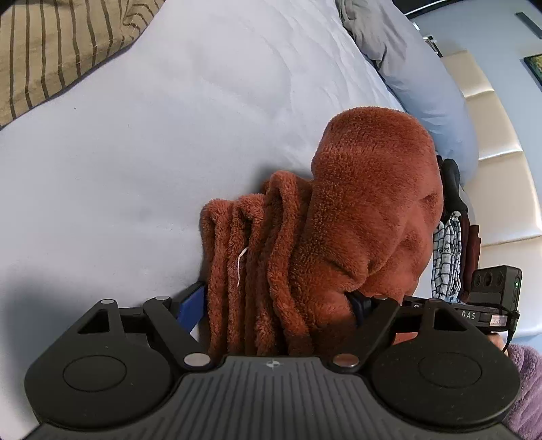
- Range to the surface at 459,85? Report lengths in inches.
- 42 inches
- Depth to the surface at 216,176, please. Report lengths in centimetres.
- 16 centimetres
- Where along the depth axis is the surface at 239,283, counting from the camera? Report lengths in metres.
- 0.12 metres
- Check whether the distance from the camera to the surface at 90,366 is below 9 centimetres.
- Yep
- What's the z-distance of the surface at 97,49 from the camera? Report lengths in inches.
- 3 inches
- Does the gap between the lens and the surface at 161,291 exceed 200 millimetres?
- Nope
